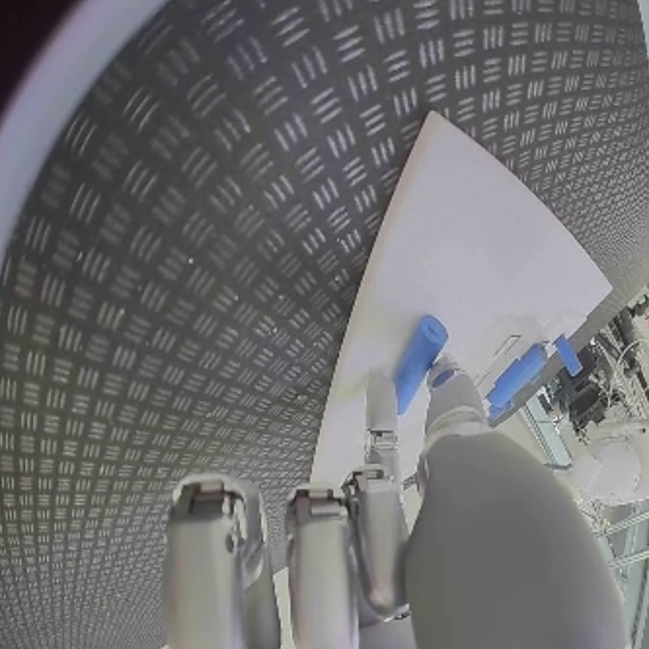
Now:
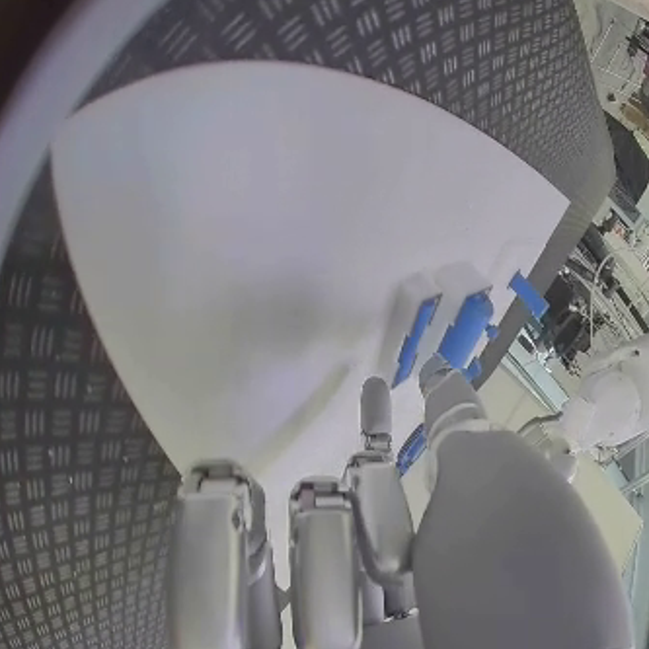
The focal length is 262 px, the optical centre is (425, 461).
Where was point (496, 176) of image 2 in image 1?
[572, 265]
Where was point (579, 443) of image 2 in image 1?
[582, 494]
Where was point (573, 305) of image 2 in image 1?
[594, 376]
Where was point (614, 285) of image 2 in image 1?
[635, 367]
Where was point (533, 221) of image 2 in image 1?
[583, 298]
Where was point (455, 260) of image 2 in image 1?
[530, 314]
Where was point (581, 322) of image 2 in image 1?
[598, 394]
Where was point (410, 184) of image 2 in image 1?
[530, 260]
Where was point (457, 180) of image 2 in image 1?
[551, 263]
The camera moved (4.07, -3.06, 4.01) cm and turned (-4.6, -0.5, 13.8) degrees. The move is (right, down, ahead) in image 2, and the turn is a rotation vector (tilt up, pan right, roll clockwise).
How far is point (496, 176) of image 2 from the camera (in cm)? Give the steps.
Match in image 1: (572, 265)
Lens distortion: too large to triangulate
Depth: about 10.4 cm
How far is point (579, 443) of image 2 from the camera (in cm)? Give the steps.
Match in image 1: (582, 494)
Lens distortion: too large to triangulate
Depth: about 33.6 cm
